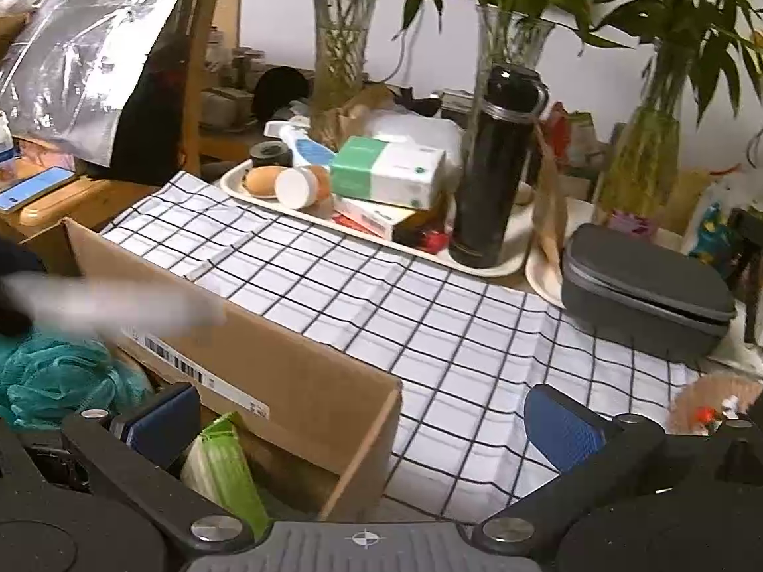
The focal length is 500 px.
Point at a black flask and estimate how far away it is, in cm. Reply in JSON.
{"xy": [517, 95], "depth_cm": 48.0}
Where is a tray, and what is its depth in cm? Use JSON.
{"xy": [513, 265], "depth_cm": 59.2}
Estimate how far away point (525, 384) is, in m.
0.446
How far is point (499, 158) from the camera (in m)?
0.525
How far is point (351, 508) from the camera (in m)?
0.195
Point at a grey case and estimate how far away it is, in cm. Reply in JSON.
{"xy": [645, 296], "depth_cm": 45.2}
